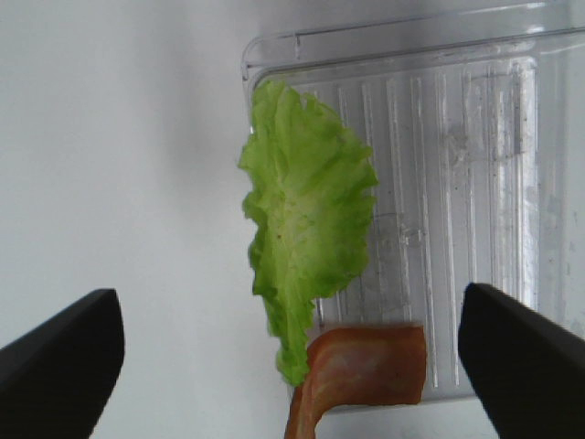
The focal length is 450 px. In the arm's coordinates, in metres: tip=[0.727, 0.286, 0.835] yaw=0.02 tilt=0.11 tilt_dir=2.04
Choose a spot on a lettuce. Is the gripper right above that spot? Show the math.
Lettuce: pixel (309, 169)
Spot straight below the gripper: (296, 226)
Gap right in the picture ~ 0.005 m
Gap up in the picture ~ 0.024 m
Picture right, in the arm's axes = (cos(yaw), sin(yaw)) = (cos(0.02), sin(0.02)) = (1.000, 0.020)
Picture up, in the arm's axes = (-sin(yaw), cos(yaw)) = (-0.020, 1.000)
Move = gap right * picture right + gap up * picture up = 0.005 * (1.000, 0.020) + 0.024 * (-0.020, 1.000) = (0.005, 0.024) m
New position = tip + move = (0.727, 0.286) + (0.005, 0.024) = (0.732, 0.310) m
Length of the move = sqrt(0.005**2 + 0.024**2) = 0.025 m
Lined up (within 0.02 m)? 0.025 >= 0.02, so no
